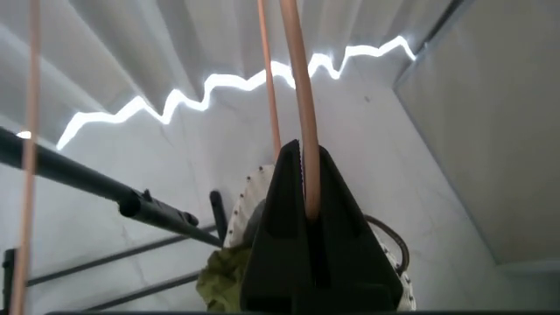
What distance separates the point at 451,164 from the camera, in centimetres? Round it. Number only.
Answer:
107
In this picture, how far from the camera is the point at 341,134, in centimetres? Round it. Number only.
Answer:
116
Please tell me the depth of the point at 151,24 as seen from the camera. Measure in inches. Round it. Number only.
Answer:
32
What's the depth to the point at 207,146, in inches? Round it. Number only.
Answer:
44
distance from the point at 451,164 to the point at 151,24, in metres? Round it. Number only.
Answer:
1.14
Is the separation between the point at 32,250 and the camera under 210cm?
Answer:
Yes
